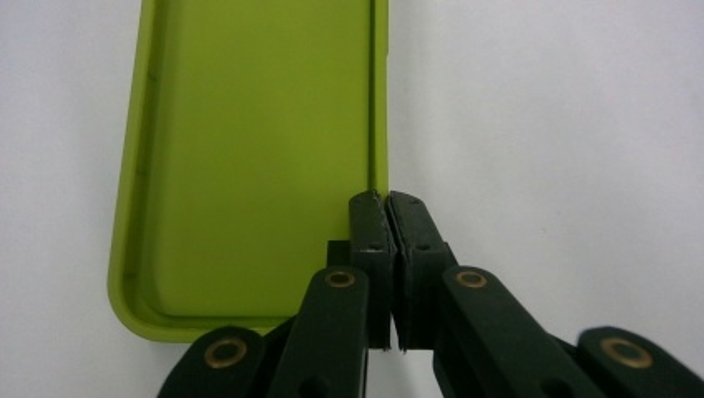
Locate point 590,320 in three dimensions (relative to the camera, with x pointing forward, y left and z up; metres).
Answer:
(0.133, -0.089, -0.046)

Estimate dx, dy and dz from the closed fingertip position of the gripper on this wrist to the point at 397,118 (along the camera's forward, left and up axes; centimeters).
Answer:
(2.9, -0.9, 3.8)

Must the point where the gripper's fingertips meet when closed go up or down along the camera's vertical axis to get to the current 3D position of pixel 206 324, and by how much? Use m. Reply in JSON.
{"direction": "down", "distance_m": 0.025}

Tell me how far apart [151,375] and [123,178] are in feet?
0.22

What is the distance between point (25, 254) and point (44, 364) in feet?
0.12

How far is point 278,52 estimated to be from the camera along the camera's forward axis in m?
0.11

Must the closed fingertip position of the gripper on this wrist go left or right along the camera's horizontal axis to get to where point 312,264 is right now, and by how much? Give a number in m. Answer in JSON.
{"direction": "left", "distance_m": 0.019}

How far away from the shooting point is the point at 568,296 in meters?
0.13

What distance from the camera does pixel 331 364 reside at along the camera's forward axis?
4.9 cm

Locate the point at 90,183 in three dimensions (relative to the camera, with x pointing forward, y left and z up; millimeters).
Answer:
(127, 92, 5)

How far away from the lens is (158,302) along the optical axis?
0.299 ft

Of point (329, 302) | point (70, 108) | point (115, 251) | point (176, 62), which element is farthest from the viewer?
point (70, 108)

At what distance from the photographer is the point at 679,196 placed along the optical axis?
0.14m

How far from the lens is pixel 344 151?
10.1 cm

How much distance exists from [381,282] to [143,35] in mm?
93

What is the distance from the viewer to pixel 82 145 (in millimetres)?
129

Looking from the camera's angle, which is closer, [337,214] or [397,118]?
[337,214]

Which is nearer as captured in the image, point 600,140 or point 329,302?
point 329,302

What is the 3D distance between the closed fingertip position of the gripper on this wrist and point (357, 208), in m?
0.03

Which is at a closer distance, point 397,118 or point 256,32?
point 256,32

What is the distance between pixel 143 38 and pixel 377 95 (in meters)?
0.07

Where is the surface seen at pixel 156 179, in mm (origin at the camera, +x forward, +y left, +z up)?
(97, 52, 5)

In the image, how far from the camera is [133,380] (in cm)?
11.6

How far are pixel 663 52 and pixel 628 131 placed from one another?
0.04m

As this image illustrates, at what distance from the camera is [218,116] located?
10.2 centimetres

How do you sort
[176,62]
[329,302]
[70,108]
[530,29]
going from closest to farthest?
[329,302]
[176,62]
[70,108]
[530,29]
